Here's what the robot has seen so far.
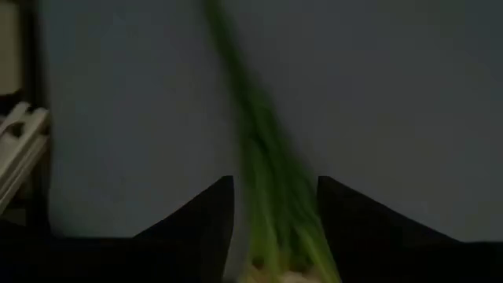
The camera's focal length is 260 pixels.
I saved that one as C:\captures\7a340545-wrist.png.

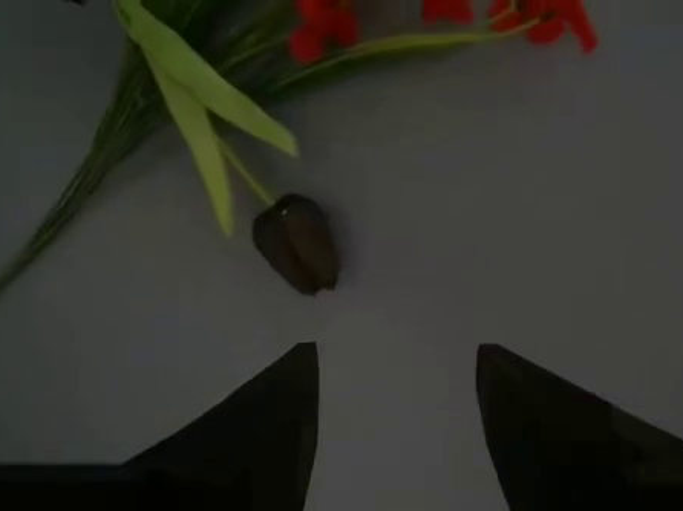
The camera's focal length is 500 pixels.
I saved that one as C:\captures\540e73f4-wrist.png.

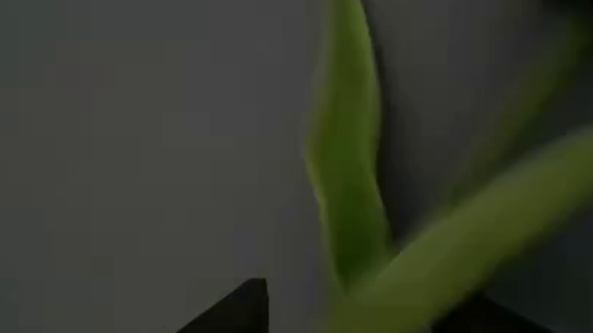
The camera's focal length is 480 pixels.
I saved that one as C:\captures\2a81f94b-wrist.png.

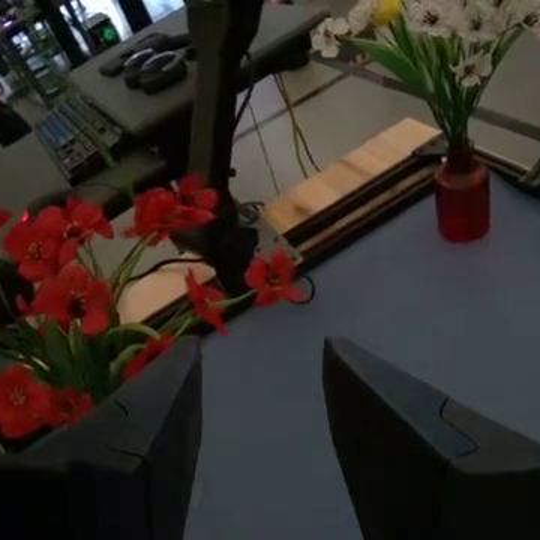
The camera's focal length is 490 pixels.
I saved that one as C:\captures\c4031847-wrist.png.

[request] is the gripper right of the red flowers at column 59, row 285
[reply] Yes
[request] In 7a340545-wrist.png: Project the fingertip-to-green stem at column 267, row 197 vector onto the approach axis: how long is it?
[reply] 0.038 m or so.
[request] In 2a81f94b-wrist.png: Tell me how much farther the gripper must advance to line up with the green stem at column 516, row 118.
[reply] I'd say 0.008 m.
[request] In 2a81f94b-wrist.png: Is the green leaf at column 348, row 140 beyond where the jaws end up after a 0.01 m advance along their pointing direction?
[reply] Yes
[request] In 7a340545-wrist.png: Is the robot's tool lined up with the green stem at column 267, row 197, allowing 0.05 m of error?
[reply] Yes
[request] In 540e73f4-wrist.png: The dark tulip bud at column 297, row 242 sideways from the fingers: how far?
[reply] Just about 0.036 m to the left.
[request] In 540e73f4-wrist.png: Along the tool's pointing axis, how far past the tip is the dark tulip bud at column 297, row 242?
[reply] Around 0.113 m to go.
